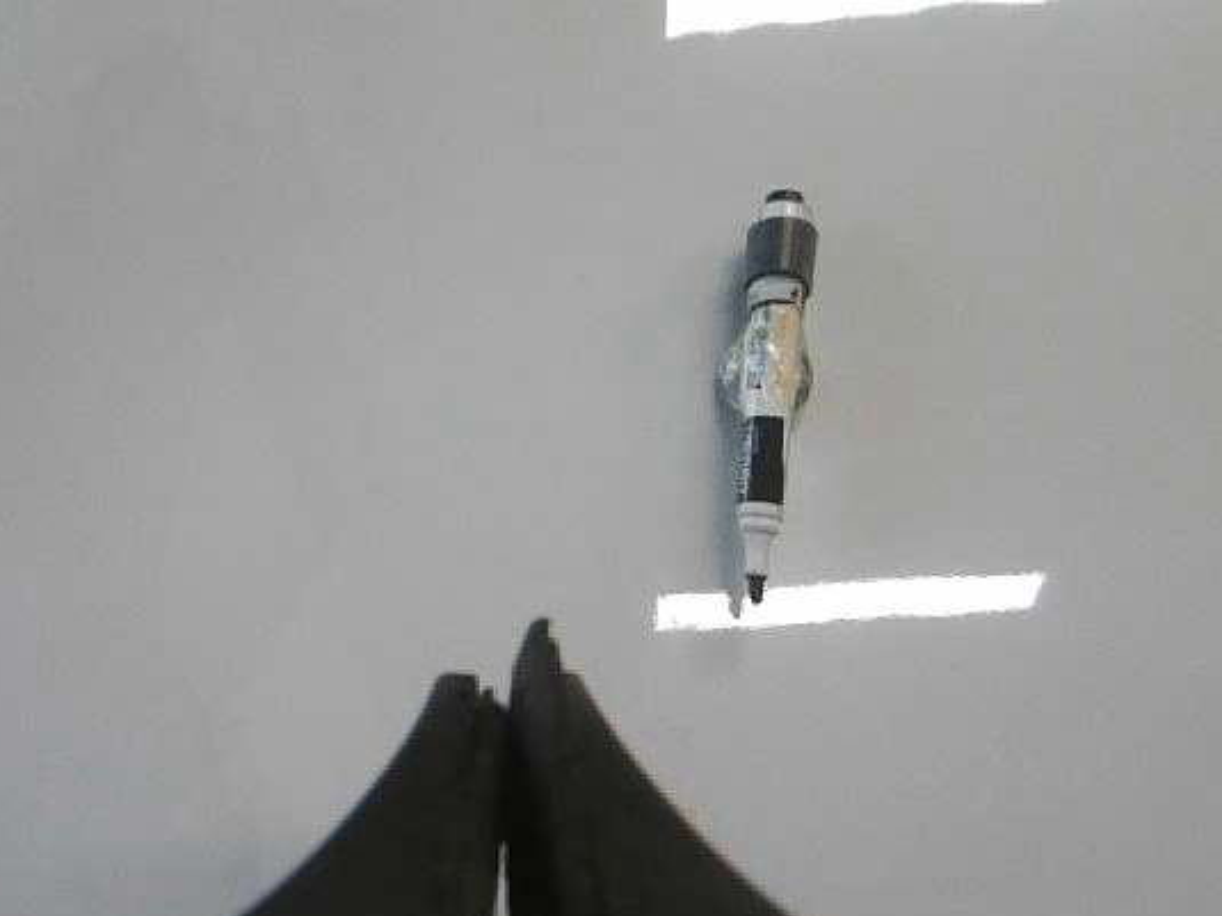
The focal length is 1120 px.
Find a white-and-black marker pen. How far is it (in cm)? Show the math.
Location: (768, 371)
Edge pixels: (755, 601), (775, 193)
Apparent size = sqrt((775 - 755)^2 + (601 - 193)^2) = 408 px
Actual size: about 13.2 cm
Depth = focal length * actual size / apparent size = 1120 * 13.2 / 408 = 36.2 cm
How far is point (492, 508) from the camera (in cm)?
37.9
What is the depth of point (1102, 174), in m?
0.385
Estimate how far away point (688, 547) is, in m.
0.372
